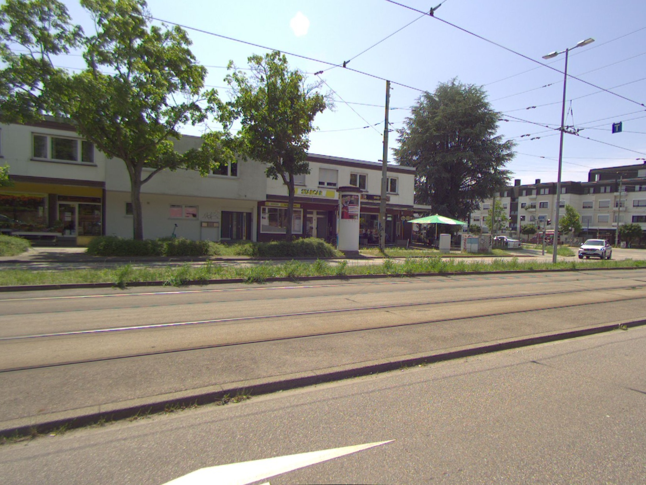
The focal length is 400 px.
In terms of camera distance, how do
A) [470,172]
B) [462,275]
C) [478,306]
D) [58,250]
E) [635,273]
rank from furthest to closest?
[470,172]
[58,250]
[635,273]
[462,275]
[478,306]

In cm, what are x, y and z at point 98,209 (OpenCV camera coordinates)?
(-1449, -205, 2653)

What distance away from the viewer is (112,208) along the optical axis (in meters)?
26.5

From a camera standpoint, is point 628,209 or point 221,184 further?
point 628,209

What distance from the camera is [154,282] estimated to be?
32.0 feet

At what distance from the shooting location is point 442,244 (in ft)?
99.3

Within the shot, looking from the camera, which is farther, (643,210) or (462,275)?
(643,210)

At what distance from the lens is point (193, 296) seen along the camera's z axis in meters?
8.35

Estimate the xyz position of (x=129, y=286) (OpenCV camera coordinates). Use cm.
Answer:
(-441, 97, 933)

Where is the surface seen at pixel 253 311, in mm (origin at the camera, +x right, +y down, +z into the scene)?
(-1231, 1178, 7191)

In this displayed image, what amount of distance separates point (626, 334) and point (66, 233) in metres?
28.6

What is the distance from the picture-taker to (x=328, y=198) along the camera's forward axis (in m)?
31.8

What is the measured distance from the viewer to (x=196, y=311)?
22.8 ft

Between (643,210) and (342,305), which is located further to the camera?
(643,210)

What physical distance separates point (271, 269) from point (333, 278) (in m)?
1.83

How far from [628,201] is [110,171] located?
277ft

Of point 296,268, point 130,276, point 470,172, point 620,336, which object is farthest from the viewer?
point 470,172

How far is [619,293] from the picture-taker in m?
10.5

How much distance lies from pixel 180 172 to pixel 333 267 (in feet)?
58.4

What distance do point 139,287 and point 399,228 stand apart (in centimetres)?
3238

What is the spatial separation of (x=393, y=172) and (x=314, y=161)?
25.3ft

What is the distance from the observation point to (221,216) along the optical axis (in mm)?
30296

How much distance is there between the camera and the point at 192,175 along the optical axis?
87.9 ft
